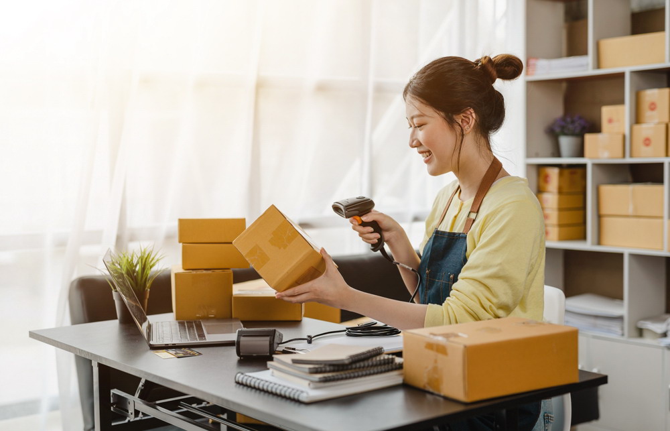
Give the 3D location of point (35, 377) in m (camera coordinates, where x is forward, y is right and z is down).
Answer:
(2.83, -1.17, 0.64)

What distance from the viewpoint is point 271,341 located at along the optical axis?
1689 mm

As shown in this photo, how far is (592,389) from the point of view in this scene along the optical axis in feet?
11.0

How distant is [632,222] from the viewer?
354cm

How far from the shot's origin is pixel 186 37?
10.4 ft

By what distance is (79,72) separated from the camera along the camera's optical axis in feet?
9.41

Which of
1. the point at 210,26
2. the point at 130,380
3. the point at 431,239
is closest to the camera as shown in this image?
the point at 431,239

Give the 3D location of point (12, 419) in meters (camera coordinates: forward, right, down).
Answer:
(2.78, -1.24, 0.78)

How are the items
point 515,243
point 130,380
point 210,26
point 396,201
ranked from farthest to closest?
1. point 396,201
2. point 210,26
3. point 130,380
4. point 515,243

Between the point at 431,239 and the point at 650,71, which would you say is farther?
the point at 650,71

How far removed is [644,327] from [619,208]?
1.95 feet

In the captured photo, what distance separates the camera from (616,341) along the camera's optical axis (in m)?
3.55

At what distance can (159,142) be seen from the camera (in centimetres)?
313

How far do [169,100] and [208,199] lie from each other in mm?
471

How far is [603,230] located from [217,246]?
2.27m

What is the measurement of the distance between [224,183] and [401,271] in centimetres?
135

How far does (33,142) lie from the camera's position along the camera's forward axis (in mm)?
2783

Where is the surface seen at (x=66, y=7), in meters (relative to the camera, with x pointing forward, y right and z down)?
(2.83, -1.05, -0.82)

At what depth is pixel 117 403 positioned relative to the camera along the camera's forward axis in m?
2.07

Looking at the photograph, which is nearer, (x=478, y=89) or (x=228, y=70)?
(x=478, y=89)

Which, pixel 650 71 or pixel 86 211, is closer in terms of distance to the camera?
pixel 86 211

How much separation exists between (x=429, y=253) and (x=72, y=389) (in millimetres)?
1682

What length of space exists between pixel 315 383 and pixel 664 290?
9.55ft
